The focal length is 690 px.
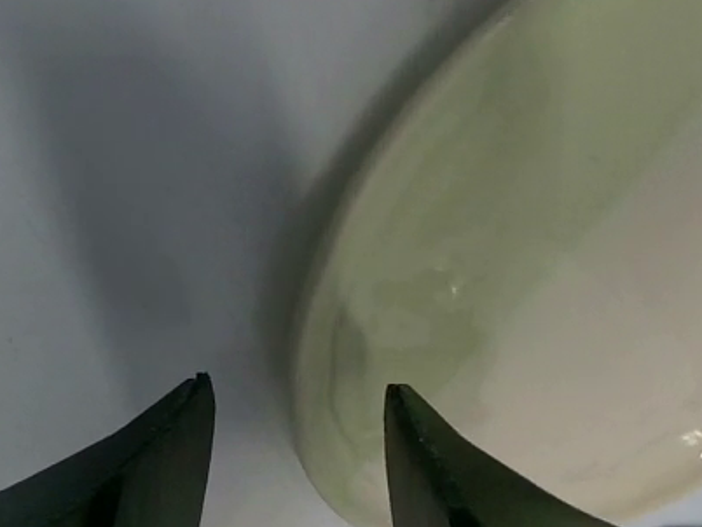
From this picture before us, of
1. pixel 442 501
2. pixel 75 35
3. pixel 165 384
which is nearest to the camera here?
pixel 442 501

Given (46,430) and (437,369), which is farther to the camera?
(437,369)

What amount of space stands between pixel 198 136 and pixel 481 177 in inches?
2.45

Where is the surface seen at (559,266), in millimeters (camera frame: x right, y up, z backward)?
(53, -1, -177)

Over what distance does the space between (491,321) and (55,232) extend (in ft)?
0.358

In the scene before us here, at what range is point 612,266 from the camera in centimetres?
18.3

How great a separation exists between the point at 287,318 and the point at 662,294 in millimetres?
111

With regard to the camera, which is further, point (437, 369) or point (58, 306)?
point (437, 369)

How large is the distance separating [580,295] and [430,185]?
6.3cm

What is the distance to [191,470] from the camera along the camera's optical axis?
0.119m

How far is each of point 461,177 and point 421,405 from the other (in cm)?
5.2

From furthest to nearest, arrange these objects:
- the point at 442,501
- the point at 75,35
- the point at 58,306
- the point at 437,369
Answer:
the point at 437,369 → the point at 58,306 → the point at 75,35 → the point at 442,501

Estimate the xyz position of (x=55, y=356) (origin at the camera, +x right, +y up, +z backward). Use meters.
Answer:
(-0.064, -0.020, -0.144)

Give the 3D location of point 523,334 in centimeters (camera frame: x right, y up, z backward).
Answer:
(4.7, -1.9, -18.8)

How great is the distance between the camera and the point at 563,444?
227mm

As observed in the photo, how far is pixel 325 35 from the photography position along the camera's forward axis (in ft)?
0.406

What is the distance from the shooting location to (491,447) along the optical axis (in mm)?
215

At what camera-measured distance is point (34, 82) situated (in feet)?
0.368

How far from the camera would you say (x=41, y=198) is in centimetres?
12.3

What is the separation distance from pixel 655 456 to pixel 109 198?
0.718ft

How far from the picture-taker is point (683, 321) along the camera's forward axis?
208mm

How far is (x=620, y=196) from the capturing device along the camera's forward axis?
16.9 cm

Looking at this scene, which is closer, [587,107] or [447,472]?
[447,472]
